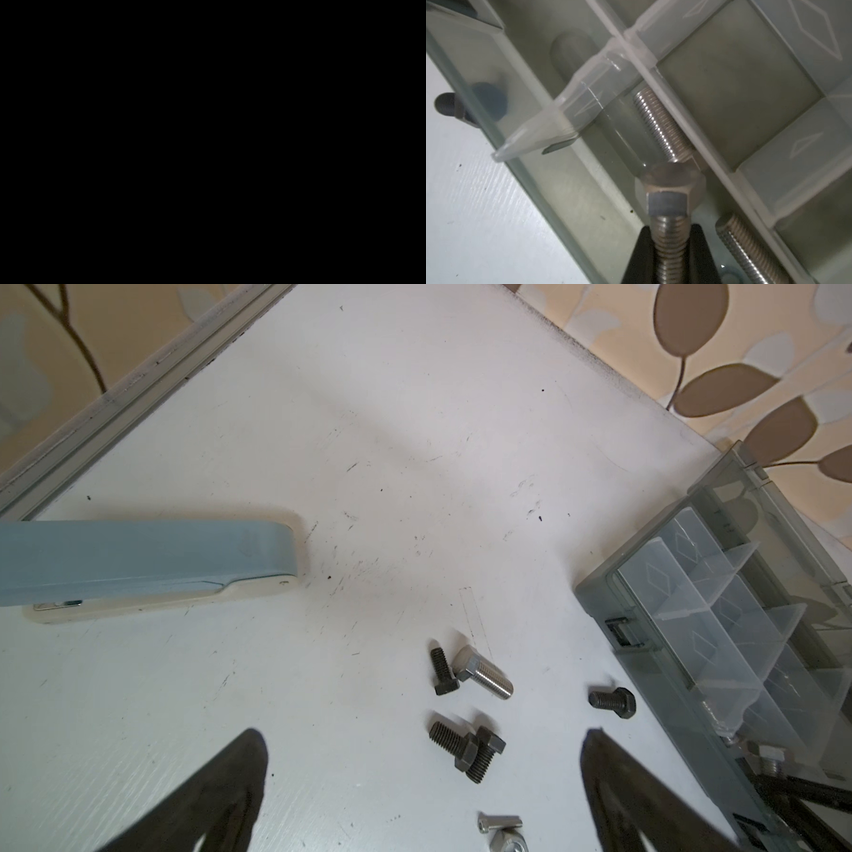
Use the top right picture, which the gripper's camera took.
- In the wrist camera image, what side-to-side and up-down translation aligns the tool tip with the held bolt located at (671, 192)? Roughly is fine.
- Right by 0.00 meters / up by 0.03 meters.
